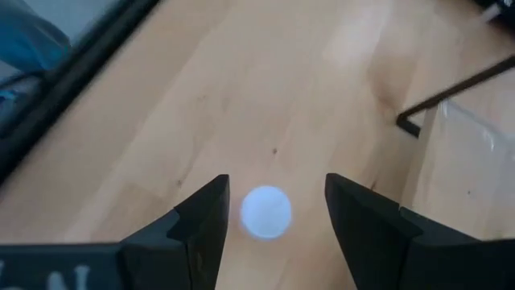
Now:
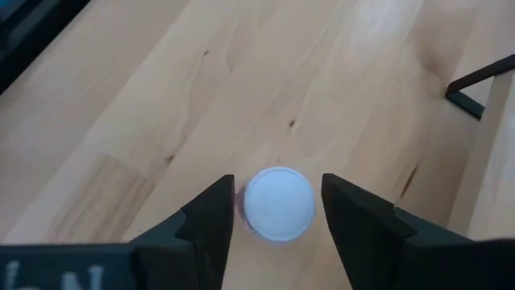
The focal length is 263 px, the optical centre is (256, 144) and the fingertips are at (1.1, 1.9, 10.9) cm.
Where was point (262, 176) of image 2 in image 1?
[253, 193]
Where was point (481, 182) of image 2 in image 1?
[415, 190]
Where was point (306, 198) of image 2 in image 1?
[284, 208]
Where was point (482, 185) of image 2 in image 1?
[416, 190]
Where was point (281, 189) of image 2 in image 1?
[266, 202]
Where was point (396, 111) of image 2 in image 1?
[357, 137]
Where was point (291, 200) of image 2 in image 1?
[273, 210]
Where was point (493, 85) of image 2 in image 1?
[426, 116]
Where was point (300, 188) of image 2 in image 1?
[282, 201]
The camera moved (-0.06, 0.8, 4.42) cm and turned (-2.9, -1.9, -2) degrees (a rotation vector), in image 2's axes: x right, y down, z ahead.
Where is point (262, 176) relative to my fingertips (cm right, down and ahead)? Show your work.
Same point in image 1: (253, 193)
Lens distortion: small
Corrected for the turn = (253, 193) rotated by (2.9, 1.9, 2) degrees = (260, 179)
Disparity in y = 179 − 176 = 3 px, too small to triangulate
Depth by eye ≈ 9.2 cm
Right of the camera = (x − centre x) × depth / focal length = (262 − 256) × 9.2 / 263 = 0.2 cm
Down from the camera = (y − centre y) × depth / focal length = (176 − 144) × 9.2 / 263 = 1.1 cm
From the fingertips = (right, down, depth) − fingertips = (0.2, 1.1, 9.2) − (1.1, 1.9, 10.9) = (-0.9, -0.8, -1.7) cm
Would closing now pinch that exact spot? maybe
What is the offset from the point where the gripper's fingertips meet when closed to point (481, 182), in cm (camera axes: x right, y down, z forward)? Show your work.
Same point in image 1: (415, 190)
Lens distortion: small
Corrected for the turn = (415, 190) rotated by (2.9, 1.9, 2) degrees = (424, 183)
Disparity in x = 424 − 481 = -57 px
Pixels from centre = 424 − 256 = 168 px
Depth = (focal length × move right − pixels from centre × move ahead) / disparity = (263 × (-0.06) − 168 × 4.42) / (-57) = (-15.78 − 742.56) / (-57) = -758.34 / (-57) = 13.3 cm
Right of the camera ≈ 11.6 cm
Down from the camera ≈ 1.9 cm
From the fingertips = (right, down, depth) − fingertips = (11.6, 1.9, 13.3) − (1.1, 1.9, 10.9) = (10.5, 0.0, 2.4) cm
Would closing now pinch that exact spot? no
